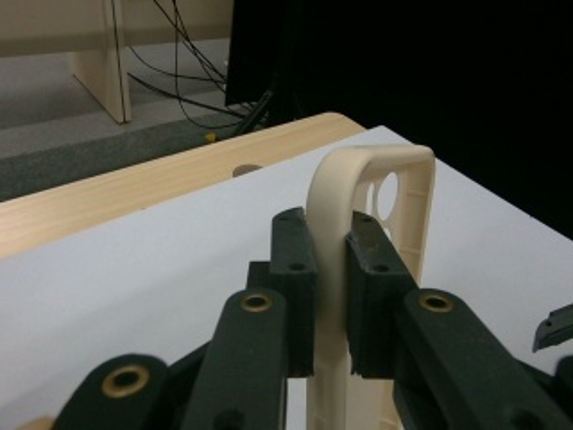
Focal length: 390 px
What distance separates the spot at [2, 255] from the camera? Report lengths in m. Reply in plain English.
Somewhere near 0.344 m.
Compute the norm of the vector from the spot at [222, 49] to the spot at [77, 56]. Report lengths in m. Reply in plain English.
Close to 0.721 m.
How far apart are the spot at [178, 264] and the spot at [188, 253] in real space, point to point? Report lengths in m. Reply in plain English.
I'd say 0.016 m.
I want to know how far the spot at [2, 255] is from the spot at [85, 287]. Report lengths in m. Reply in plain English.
They're about 0.099 m apart.
